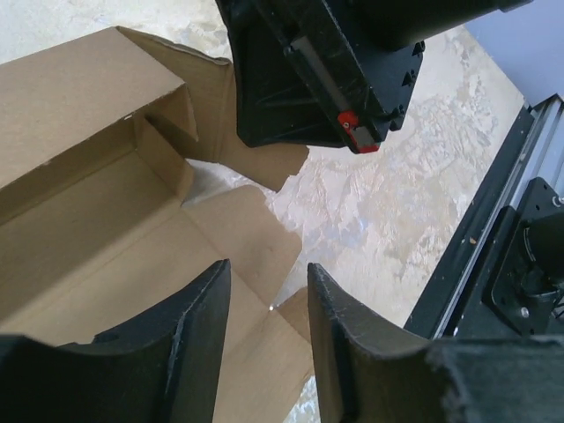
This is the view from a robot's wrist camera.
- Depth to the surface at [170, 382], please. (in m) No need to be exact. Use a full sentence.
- The camera sees the surface at [170, 382] at a depth of 0.07 m.
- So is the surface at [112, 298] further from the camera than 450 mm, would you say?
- nope
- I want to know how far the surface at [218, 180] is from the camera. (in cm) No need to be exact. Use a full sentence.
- From where the picture was taken, the surface at [218, 180] is about 25 cm away.
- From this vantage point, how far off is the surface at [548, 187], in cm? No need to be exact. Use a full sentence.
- Along the camera's viewing axis, the surface at [548, 187] is 41 cm out.
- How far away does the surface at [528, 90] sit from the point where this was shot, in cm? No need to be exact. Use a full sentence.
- The camera is separated from the surface at [528, 90] by 52 cm.
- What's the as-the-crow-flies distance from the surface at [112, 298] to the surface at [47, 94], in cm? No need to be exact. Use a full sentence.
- The actual distance between the surface at [112, 298] and the surface at [47, 94] is close to 12 cm.
